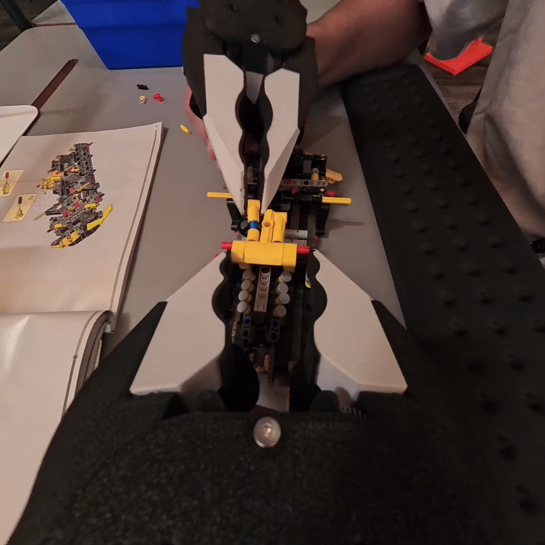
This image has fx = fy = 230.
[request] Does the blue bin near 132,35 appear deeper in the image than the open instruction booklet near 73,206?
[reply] Yes
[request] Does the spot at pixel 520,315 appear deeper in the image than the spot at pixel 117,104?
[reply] No
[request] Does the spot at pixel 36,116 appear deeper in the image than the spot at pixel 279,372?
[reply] Yes
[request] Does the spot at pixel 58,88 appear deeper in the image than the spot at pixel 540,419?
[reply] Yes
